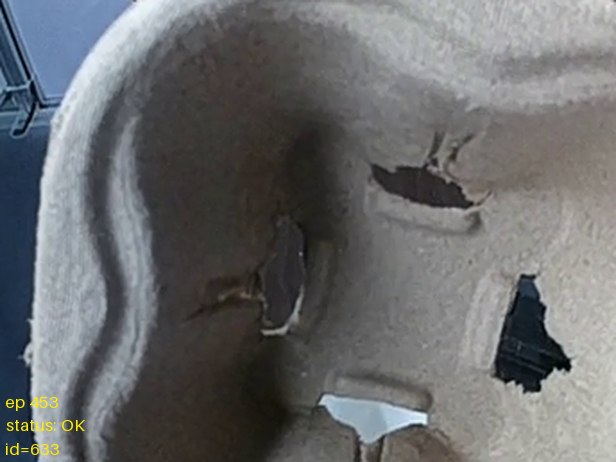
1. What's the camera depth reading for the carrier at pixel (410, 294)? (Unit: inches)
3.8
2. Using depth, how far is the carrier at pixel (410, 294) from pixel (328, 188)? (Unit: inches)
0.9
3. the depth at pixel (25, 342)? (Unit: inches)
22.2
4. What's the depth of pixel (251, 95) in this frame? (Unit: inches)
2.8
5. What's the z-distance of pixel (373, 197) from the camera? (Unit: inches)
3.6
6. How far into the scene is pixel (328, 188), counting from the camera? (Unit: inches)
3.6
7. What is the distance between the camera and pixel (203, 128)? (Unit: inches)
2.8
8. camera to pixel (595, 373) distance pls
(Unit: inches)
3.3
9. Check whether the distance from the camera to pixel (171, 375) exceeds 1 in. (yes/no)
Yes
